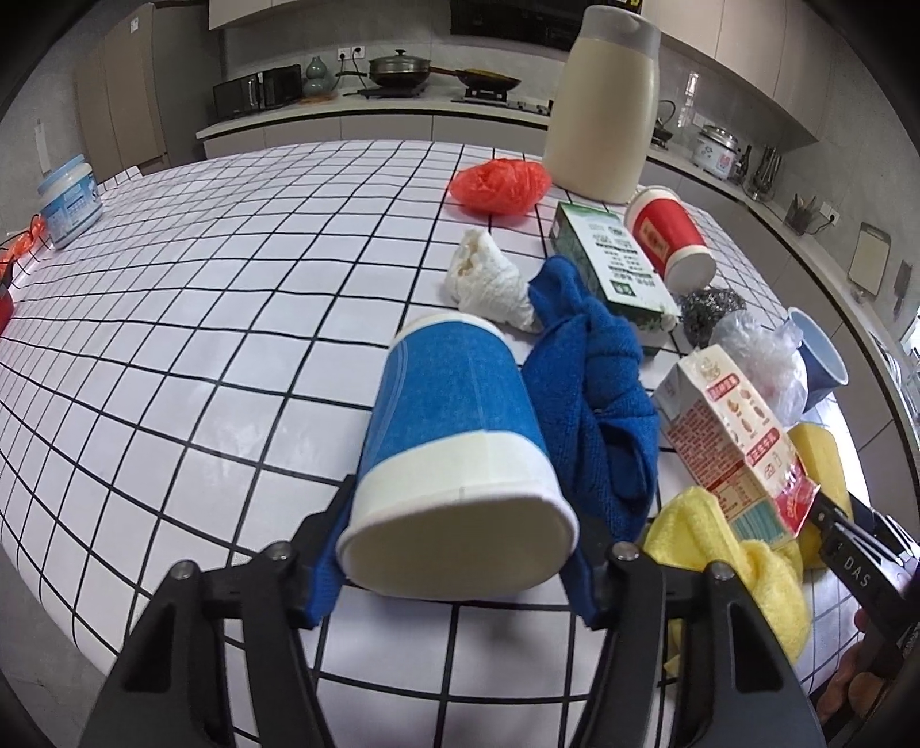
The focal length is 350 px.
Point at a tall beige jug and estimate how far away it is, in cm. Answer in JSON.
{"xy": [604, 109], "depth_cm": 26.2}
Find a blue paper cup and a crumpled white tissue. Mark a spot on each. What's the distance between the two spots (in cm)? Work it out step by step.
Blue paper cup: at (453, 403), depth ≈ 9.4 cm
Crumpled white tissue: at (489, 282), depth ≈ 18.1 cm
Difference in the image plane ≈ 6.4 cm
Depth difference = 18.1 - 9.4 = 8.7 cm
Total distance = √(difference in the image plane² + depth difference²) = √(6.4² + 8.7²) = 10.8 cm
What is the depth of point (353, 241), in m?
0.245
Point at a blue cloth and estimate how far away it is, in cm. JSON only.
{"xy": [592, 392], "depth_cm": 13.1}
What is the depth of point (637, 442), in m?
0.119
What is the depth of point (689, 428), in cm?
14.5
